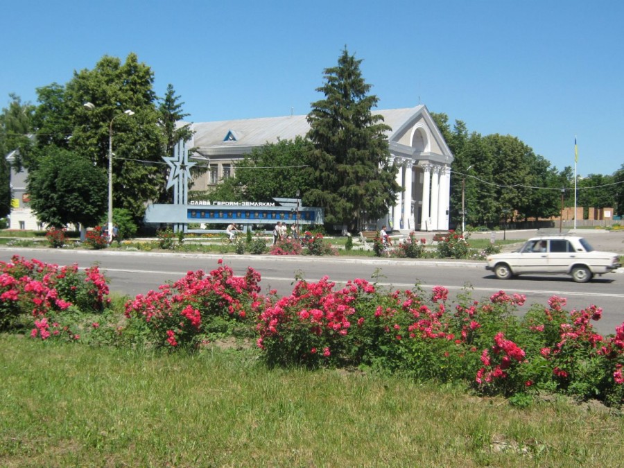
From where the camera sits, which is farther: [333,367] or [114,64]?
[114,64]

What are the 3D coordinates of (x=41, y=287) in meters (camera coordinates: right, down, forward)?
(-4.05, 0.80, 9.09)

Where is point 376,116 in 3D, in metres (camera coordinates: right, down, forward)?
(5.82, -10.51, 54.56)

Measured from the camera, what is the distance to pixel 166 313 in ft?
25.1

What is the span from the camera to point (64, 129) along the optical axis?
51656mm

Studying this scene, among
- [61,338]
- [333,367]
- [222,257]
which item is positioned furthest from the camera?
[222,257]

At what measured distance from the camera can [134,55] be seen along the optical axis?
1971 inches

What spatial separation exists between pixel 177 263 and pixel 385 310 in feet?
63.3

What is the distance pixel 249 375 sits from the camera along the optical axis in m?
6.64

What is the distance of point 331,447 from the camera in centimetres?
461

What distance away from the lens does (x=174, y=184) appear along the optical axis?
46.5m

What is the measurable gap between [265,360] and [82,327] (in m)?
3.23

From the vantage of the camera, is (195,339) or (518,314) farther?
(518,314)

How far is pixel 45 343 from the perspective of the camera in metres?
8.12

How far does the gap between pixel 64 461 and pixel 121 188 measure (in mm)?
44783

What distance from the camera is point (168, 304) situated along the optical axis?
25.2 ft

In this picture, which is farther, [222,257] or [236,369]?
[222,257]

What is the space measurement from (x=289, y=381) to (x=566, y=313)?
312cm

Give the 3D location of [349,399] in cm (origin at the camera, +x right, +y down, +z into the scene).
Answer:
(35, 158, 582)

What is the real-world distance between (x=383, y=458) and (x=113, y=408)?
98.3 inches

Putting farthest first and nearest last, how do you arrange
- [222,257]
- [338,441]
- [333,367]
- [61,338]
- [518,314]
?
[222,257]
[518,314]
[61,338]
[333,367]
[338,441]

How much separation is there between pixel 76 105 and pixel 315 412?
47.9 m

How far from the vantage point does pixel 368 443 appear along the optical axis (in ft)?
15.5
